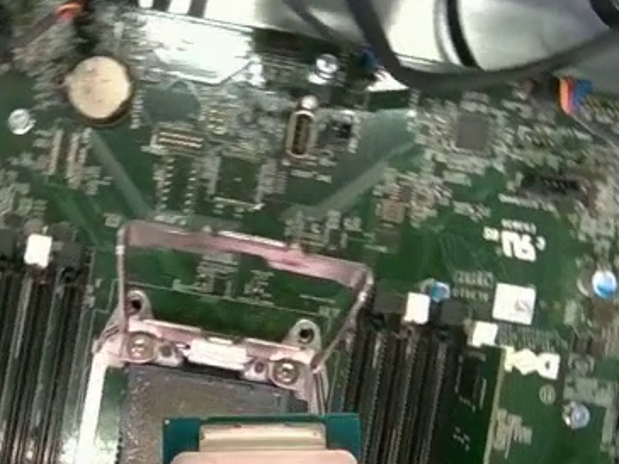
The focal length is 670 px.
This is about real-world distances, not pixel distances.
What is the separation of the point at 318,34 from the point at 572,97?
0.279ft

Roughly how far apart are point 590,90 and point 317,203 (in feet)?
0.333

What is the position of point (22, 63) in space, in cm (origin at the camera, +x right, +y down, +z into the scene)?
(-9.4, -5.5, 21.2)

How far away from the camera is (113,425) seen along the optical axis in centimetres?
20.8

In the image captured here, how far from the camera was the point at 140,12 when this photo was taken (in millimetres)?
219

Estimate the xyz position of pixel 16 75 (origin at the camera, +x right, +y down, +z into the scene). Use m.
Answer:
(-0.096, -0.051, 0.211)

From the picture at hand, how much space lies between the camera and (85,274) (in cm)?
20.9

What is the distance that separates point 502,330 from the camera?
9.09 inches

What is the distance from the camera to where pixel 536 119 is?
0.237 metres

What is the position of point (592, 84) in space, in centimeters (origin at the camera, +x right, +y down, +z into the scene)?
(10.0, -5.3, 25.5)

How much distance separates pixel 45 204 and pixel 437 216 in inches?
5.09

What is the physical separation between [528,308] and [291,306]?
0.259 feet

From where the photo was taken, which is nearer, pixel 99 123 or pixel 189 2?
pixel 99 123

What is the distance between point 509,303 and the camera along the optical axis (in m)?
0.231

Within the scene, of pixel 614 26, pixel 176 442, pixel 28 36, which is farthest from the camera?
pixel 614 26

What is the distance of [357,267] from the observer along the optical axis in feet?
0.737

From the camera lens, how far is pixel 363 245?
0.739 feet

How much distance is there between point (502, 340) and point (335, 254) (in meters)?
0.063

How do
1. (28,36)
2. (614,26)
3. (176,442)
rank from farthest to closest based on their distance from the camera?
(614,26) > (28,36) > (176,442)

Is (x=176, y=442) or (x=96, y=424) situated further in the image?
(x=96, y=424)

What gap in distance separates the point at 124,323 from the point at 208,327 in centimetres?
2.7

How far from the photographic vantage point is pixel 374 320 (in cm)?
21.5
